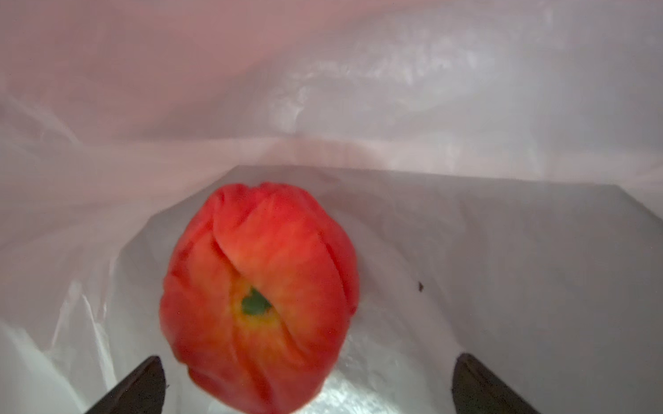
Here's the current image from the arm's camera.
line length pixel (395,324) to the plastic bag at (529,268) ... 5.7cm
the plastic bag at (529,268) z distance from camera ... 12.6cm
relative depth pixel (42,352) wrt pixel (507,197) ... 4.7cm
measured depth of pixel (395,324) ... 13.5cm
pixel (467,373) vs pixel (351,345) closest ... Pixel (467,373)
depth to pixel (564,275) ... 12.4cm
pixel (467,373) distance from pixel (590,269) ... 6.9cm
